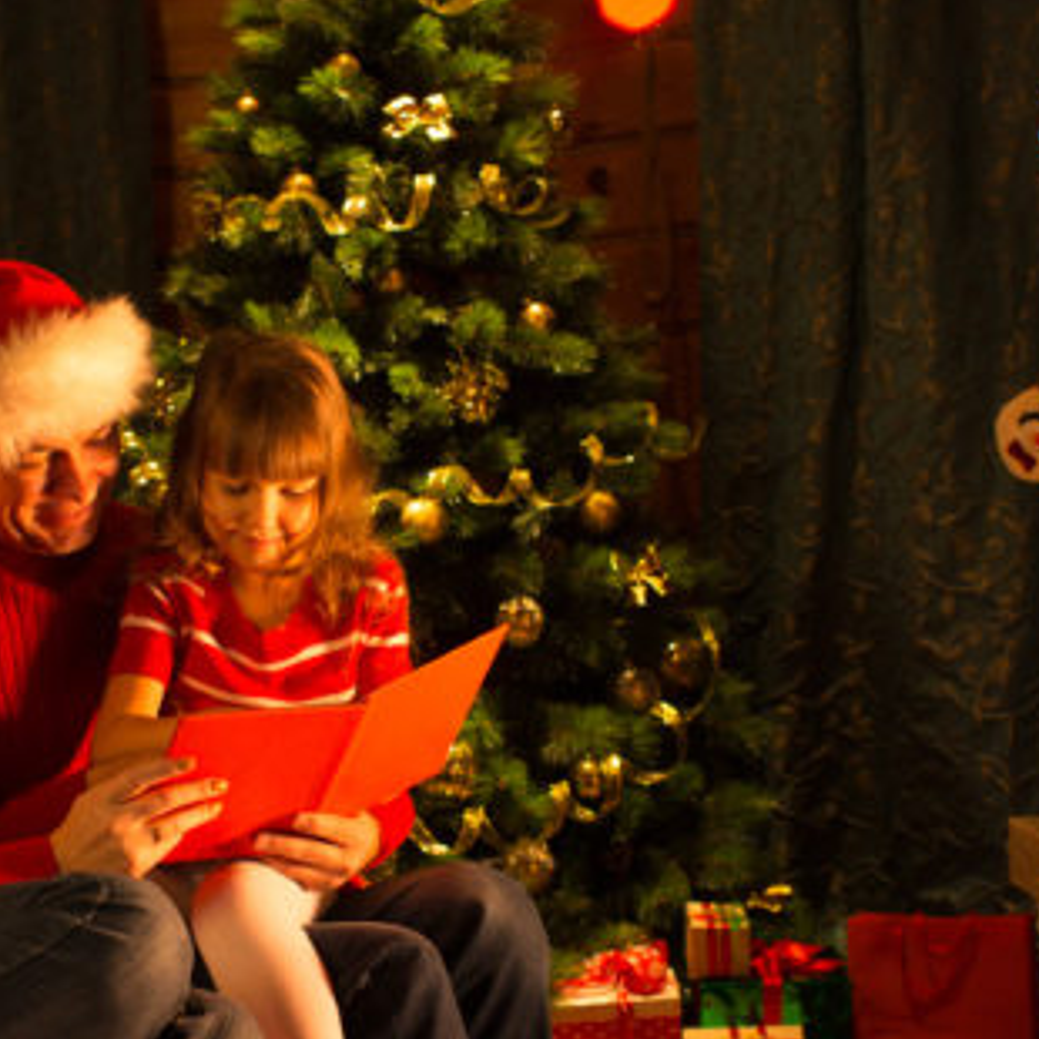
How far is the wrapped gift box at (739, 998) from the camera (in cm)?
278.9
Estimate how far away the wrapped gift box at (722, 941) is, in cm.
288.7
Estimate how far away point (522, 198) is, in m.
2.881
